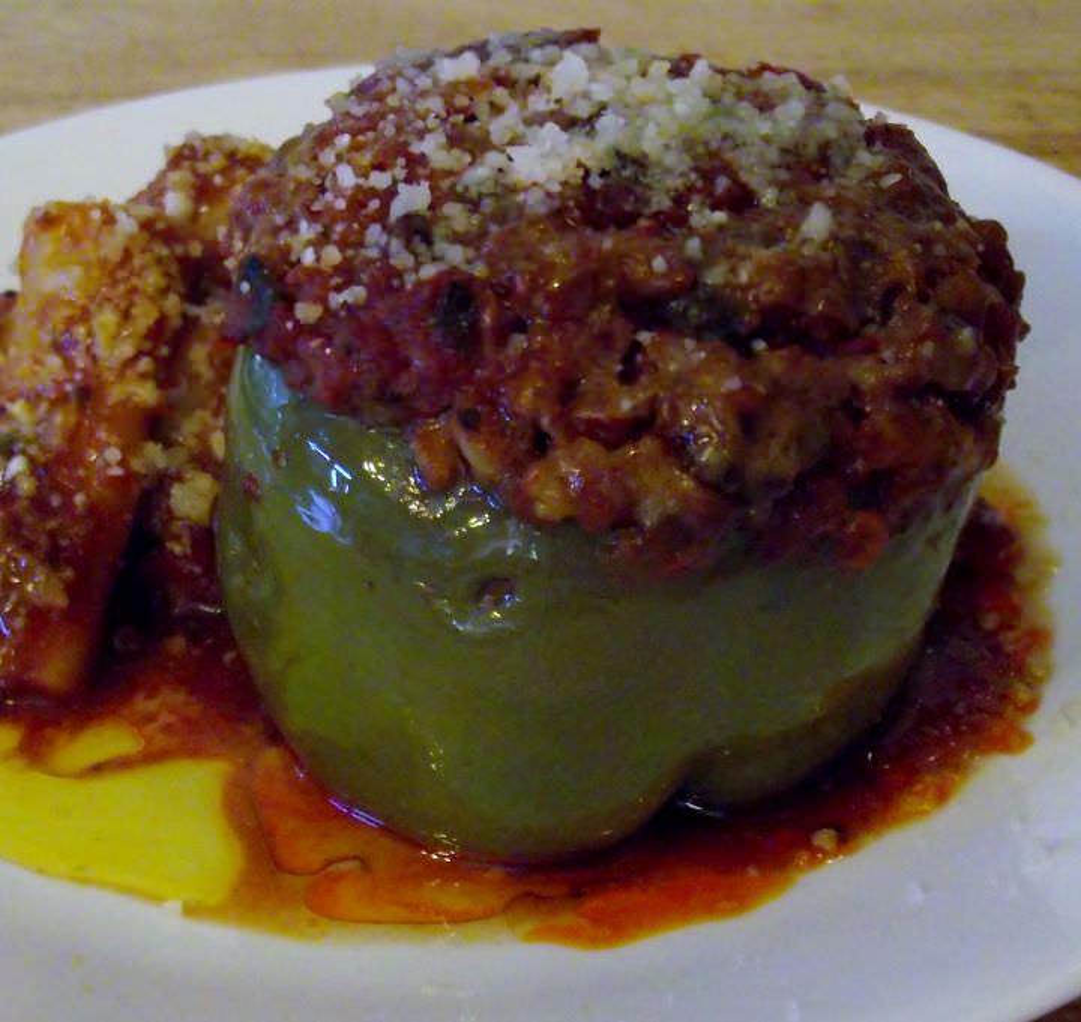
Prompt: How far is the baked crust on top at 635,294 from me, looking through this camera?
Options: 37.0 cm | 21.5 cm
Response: 21.5 cm

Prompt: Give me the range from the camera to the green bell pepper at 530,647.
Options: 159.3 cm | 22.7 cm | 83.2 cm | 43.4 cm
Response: 22.7 cm

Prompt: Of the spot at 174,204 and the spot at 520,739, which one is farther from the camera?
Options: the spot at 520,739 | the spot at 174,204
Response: the spot at 174,204

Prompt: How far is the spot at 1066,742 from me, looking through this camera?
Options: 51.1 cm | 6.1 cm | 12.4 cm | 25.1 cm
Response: 25.1 cm

